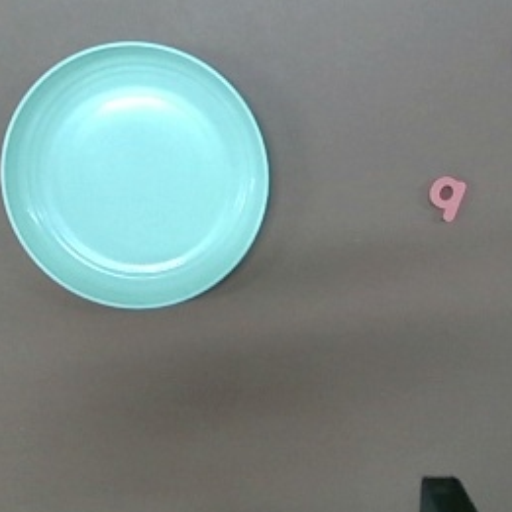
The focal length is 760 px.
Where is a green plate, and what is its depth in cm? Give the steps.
Location: (132, 175)
Opposite edges: (0, 175), (269, 175)
Apparent span = 269 - 0 = 269 px
True span ~ 19.9 cm
Depth = focal length * true span / apparent span = 760 * 19.9 / 269 = 56.2 cm
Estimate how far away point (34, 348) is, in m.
0.61
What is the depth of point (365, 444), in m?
0.61
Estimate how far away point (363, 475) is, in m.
0.62
